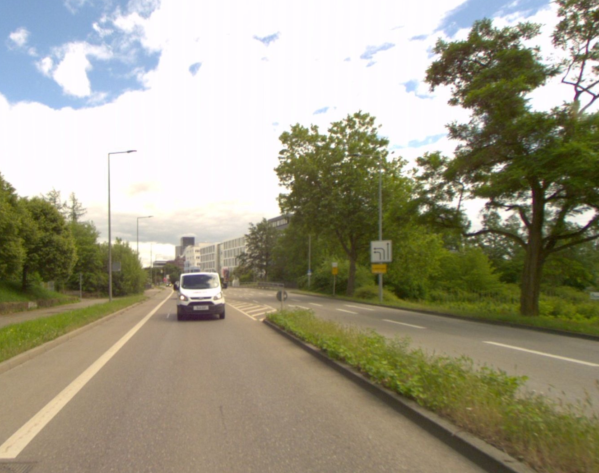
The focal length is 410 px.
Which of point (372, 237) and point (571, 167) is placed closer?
point (571, 167)

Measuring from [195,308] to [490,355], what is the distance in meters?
10.5

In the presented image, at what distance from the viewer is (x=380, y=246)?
3000 centimetres

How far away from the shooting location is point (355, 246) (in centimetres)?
3786

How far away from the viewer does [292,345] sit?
32.8 feet

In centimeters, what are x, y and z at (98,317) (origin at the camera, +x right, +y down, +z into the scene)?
(-840, 330, 1555)

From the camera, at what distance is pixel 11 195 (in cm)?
2195

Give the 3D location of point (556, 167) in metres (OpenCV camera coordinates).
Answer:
(7.22, -1.89, 15.11)

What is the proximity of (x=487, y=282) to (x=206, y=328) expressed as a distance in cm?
6333

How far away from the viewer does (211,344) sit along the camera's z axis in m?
10.1

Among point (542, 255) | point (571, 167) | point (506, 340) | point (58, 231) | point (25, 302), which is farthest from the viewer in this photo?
point (58, 231)

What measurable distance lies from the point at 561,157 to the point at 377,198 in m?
21.0

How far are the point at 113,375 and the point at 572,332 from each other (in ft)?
43.0

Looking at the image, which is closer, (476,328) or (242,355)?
(242,355)

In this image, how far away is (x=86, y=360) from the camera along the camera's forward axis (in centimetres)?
795

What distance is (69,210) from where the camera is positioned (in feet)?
177

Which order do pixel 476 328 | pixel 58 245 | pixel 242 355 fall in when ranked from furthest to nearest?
pixel 58 245 > pixel 476 328 > pixel 242 355

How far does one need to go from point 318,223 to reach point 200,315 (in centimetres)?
1830

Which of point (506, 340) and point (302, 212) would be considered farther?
point (302, 212)

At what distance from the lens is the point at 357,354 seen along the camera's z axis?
711cm

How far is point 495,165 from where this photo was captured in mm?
18777

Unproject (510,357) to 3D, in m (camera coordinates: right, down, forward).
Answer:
(4.13, 2.57, 9.72)

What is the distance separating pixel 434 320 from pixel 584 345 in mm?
5899
